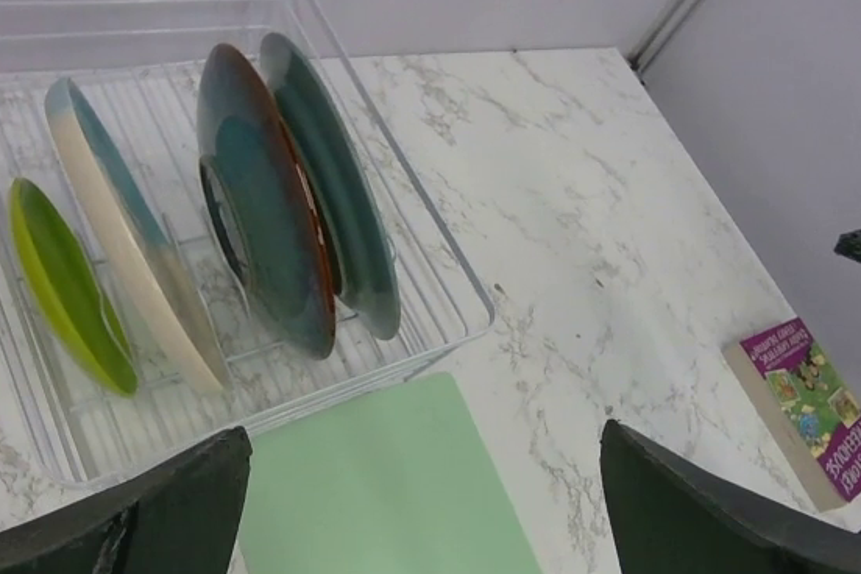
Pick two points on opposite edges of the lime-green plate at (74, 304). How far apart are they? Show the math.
Physical size ≈ 13.4 cm
Opposite edges: (13, 184), (120, 394)
Apparent size = √((120 − 13)² + (394 − 184)²) = 236 px
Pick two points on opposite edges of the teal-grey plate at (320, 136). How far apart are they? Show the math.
Physical size ≈ 19.3 cm
Opposite edges: (285, 36), (387, 339)
Apparent size = √((387 − 285)² + (339 − 36)²) = 320 px
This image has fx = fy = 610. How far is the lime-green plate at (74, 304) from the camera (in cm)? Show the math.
Distance from the camera = focal length × physical size / apparent size = 610 × 13.4 / 236 = 34.6 cm
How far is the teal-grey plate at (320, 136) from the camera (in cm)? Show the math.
Distance from the camera = focal length × physical size / apparent size = 610 × 19.3 / 320 = 36.8 cm
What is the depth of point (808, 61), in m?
0.749
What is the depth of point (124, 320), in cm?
47.3
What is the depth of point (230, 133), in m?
0.348
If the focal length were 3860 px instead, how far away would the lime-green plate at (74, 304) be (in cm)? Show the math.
Distance from the camera = focal length × physical size / apparent size = 3860 × 13.4 / 236 = 219.2 cm
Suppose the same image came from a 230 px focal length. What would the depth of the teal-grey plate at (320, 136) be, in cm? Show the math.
Distance from the camera = focal length × physical size / apparent size = 230 × 19.3 / 320 = 13.9 cm
